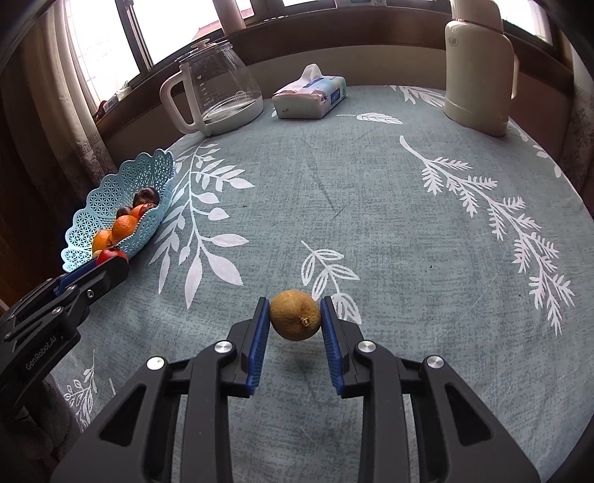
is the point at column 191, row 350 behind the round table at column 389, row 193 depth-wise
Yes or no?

No.

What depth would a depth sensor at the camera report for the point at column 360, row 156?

9.3 in.

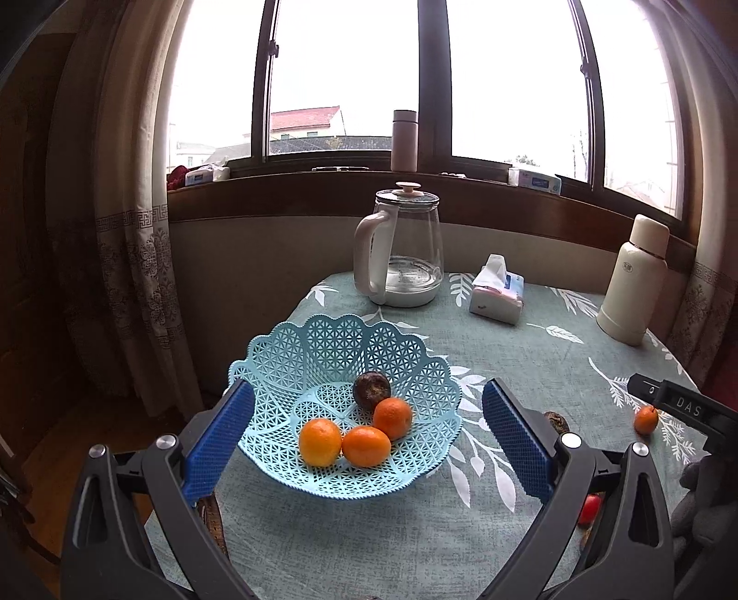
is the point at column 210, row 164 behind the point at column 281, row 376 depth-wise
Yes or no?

Yes.

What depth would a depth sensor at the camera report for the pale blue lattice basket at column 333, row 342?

13.0 in.

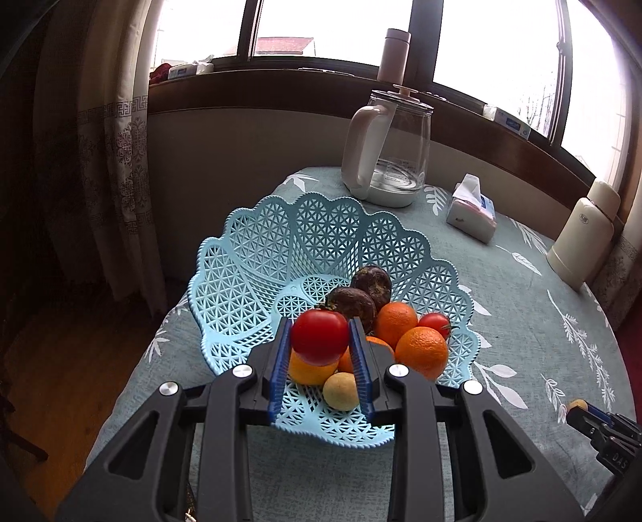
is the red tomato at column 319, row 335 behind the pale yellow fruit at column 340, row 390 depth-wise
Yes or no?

No.

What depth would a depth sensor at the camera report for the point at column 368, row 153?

13.6 in.

